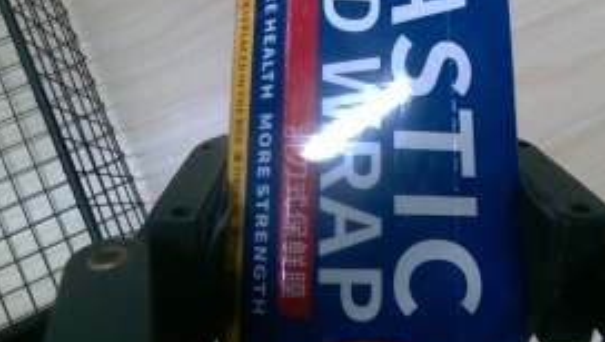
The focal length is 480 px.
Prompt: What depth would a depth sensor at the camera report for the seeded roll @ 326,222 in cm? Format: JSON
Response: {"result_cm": null}

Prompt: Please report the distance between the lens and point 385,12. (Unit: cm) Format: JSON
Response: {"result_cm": 8.1}

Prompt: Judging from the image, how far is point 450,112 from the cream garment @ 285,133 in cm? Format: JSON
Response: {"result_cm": null}

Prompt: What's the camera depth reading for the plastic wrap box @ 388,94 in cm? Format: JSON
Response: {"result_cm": 7.9}

